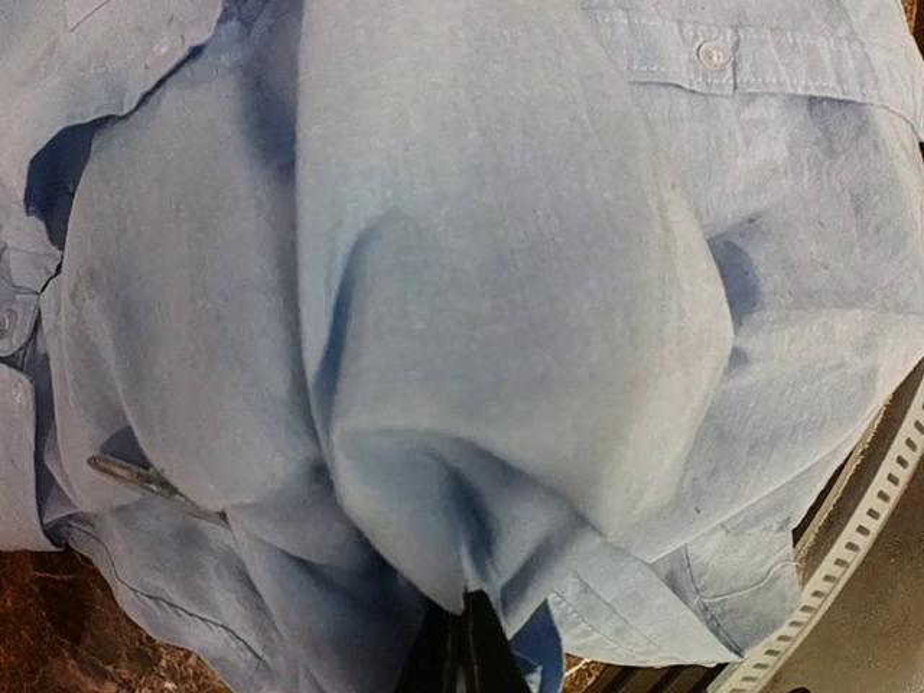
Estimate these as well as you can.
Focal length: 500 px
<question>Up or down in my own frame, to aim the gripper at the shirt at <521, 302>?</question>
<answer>up</answer>
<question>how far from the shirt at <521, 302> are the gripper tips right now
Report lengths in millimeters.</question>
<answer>about 65 mm</answer>
